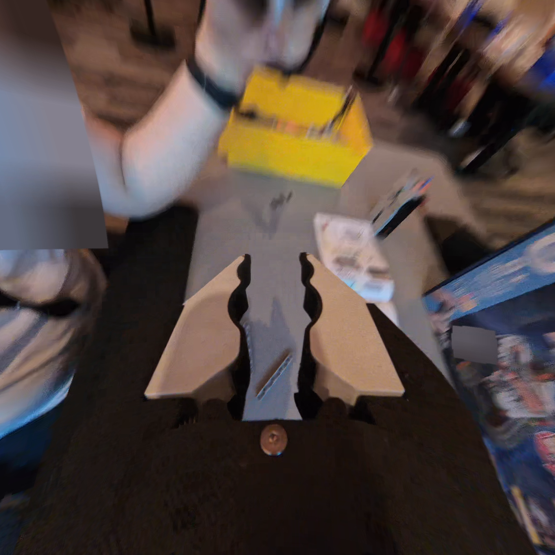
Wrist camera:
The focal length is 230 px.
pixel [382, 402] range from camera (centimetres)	6.1
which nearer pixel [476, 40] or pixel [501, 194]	pixel [476, 40]
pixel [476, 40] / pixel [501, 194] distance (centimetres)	122.3
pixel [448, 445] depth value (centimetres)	5.3
